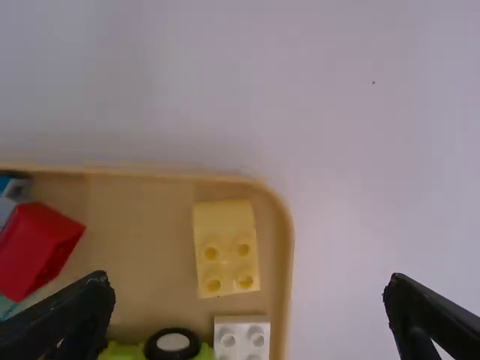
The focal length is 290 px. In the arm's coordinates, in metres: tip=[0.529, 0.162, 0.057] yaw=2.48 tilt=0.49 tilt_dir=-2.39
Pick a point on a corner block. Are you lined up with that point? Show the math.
Corner block: at (226, 251)
Where the gripper would land: (238, 252)
Gap right in the picture: about -0.006 m
Gap up in the picture: about 0.001 m
Picture right, in the arm's axes = (cos(yaw), sin(yaw)) = (cos(2.48), sin(2.48)) = (-0.789, 0.614)
Picture up, in the arm's axes = (-sin(yaw), cos(yaw)) = (-0.614, -0.789)
Move = gap right * picture right + gap up * picture up = -0.006 * (-0.789, 0.614) + 0.001 * (-0.614, -0.789) = (0.004, -0.004) m
Target = tip + move = (0.529, 0.162) + (0.004, -0.004) = (0.533, 0.158) m
Distance to move = sqrt(0.004^2 + (-0.004)^2) = 0.006 m
Lined up (within 0.02 m)? 0.006 < 0.02, so yes
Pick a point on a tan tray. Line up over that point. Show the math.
Tan tray: at (283, 240)
Where the gripper would land: (238, 252)
Gap right in the picture: about 0.027 m
Gap up in the picture: about 0.003 m
Picture right, in the arm's axes = (cos(yaw), sin(yaw)) = (cos(2.48), sin(2.48)) = (-0.789, 0.614)
Picture up, in the arm's axes = (-sin(yaw), cos(yaw)) = (-0.614, -0.789)
Move = gap right * picture right + gap up * picture up = 0.027 * (-0.789, 0.614) + 0.003 * (-0.614, -0.789) = (-0.023, 0.014) m
Target = tip + move = (0.529, 0.162) + (-0.023, 0.014) = (0.506, 0.176) m
Distance to move = sqrt((-0.023)^2 + 0.014^2) = 0.027 m
Lined up already (within 0.02 m)? 0.027 >= 0.02, so no
